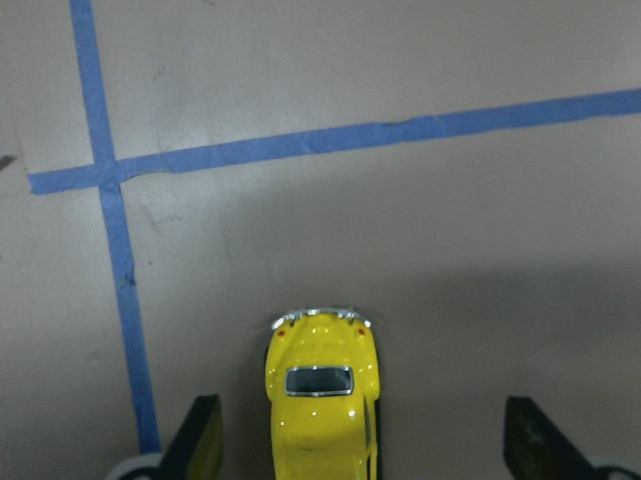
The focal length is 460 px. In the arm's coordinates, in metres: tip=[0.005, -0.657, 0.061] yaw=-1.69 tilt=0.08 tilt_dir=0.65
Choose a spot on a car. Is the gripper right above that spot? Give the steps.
Car: pixel (322, 364)
Going straight down, the gripper lands at: (357, 385)
Error right in the image ≈ -0.014 m
Error up in the image ≈ 0.007 m
Image right, in the arm's axes = (cos(yaw), sin(yaw)) = (cos(-1.69), sin(-1.69)) = (-0.119, -0.993)
Image up, in the arm's axes = (-sin(yaw), cos(yaw)) = (0.993, -0.119)
Move = error right · image right + error up · image up = -0.014 · (-0.119, -0.993) + 0.007 · (0.993, -0.119) = (0.009, 0.013) m
Goal = tip + move = (0.005, -0.657) + (0.009, 0.013) = (0.014, -0.644) m
Distance to move = √(0.009² + 0.013²) = 0.016 m
Lined up (within 0.02 m)? 0.016 < 0.02, so yes
